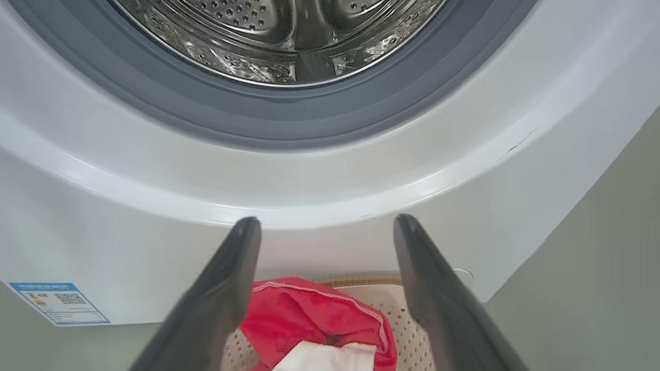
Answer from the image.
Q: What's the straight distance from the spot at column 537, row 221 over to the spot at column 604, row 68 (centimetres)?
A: 17.0 cm or so.
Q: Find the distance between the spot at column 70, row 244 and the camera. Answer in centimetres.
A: 30.2 cm, roughly.
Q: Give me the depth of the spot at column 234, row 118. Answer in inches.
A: I'd say 9.8 in.
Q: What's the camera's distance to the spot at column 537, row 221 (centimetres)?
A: Depth: 34.7 cm.
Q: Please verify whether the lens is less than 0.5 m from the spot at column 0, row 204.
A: yes
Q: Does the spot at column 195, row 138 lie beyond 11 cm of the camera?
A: yes
